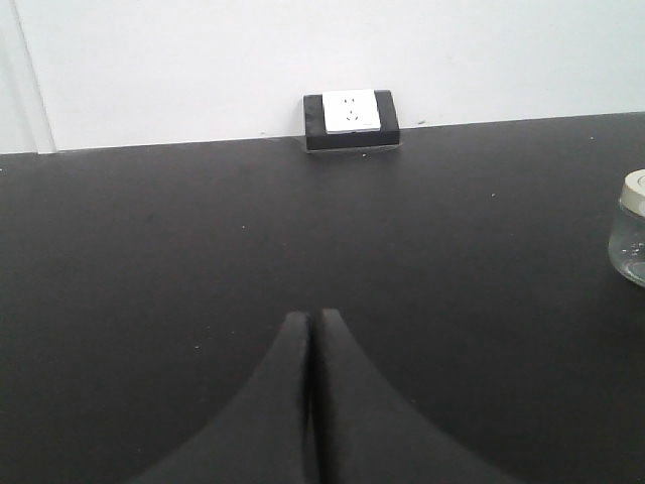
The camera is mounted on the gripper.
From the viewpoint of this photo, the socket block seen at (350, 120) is 77.4 centimeters away.
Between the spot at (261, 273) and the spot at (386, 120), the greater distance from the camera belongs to the spot at (386, 120).
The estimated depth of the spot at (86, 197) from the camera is 62.6 centimeters.
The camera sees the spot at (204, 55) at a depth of 78.2 centimeters.
